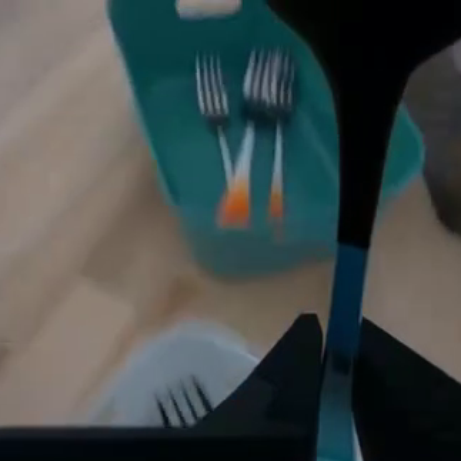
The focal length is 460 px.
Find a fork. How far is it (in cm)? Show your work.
Position in the image: (177, 416)
Edge pixels: (162, 417), (204, 394)
Size in the image = sqrt((204 - 162)^2 + (417 - 394)^2) = 48 px
True size ≈ 2.5 cm
Distance from the camera = focal length * true size / size in the image = 460 * 2.5 / 48 = 24.0 cm
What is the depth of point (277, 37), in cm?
35.5
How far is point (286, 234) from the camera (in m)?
0.253
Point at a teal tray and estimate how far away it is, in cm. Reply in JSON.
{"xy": [161, 40], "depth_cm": 33.6}
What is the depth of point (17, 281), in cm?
26.8
